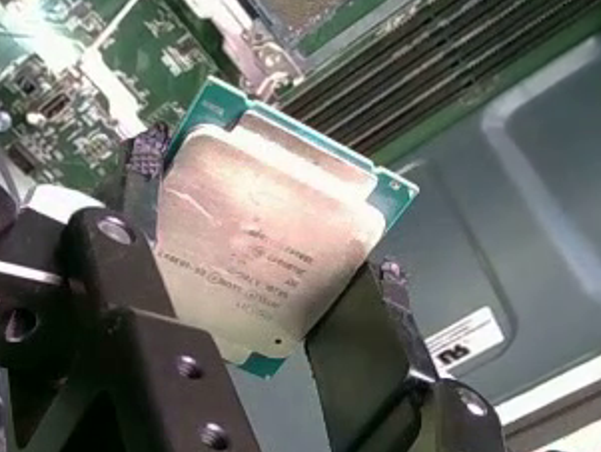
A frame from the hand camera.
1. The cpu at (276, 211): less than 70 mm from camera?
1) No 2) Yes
1)
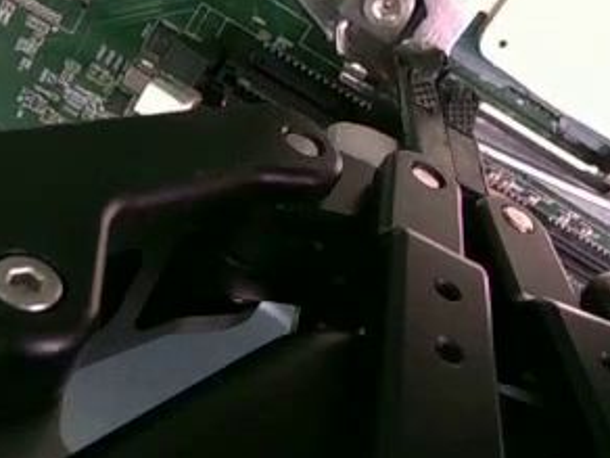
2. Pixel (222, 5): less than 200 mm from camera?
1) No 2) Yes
2)
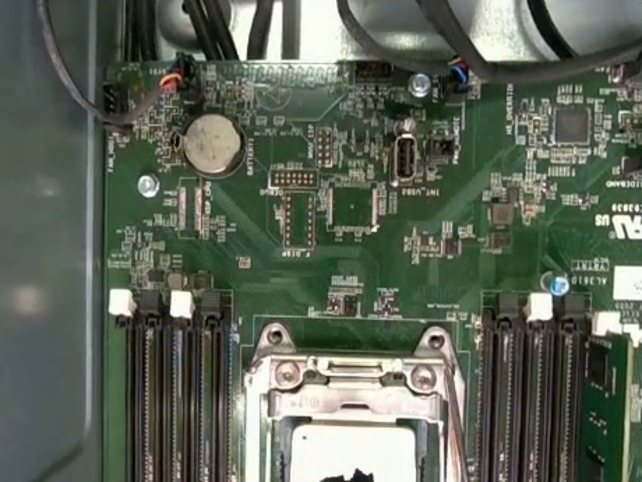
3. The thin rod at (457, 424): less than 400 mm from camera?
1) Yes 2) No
1)
